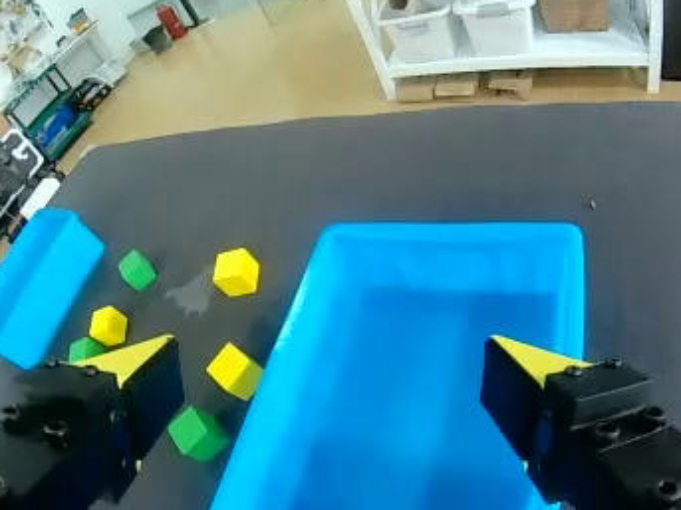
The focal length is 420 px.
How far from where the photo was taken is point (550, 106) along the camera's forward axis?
36.3cm

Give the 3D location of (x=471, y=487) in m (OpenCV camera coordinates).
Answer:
(0.077, 0.143, 0.217)

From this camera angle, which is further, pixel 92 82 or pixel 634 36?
pixel 92 82

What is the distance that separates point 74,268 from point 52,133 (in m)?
3.92

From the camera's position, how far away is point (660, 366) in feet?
0.67

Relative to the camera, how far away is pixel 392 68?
156.7 centimetres

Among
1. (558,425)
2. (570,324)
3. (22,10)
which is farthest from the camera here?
(22,10)

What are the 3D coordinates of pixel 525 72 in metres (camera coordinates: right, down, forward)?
(0.712, -0.682, 1.386)

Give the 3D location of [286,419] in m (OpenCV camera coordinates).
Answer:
(-0.034, 0.105, 0.251)

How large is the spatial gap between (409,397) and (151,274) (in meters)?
0.33

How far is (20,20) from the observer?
2906mm

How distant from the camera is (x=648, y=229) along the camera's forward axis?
0.26 meters

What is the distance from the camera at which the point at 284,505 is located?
251mm

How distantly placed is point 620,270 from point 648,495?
0.26 m

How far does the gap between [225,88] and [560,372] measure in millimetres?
2785

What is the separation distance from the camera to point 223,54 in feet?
9.69

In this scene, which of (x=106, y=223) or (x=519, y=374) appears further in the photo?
(x=106, y=223)

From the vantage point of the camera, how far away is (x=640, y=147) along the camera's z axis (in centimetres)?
29.3

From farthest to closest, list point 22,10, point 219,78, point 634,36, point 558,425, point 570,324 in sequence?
point 22,10
point 219,78
point 634,36
point 570,324
point 558,425

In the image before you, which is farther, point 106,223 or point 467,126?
point 106,223

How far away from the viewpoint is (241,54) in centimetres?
277.8

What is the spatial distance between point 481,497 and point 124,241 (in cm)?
53.1

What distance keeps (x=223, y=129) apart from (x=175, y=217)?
0.17 meters
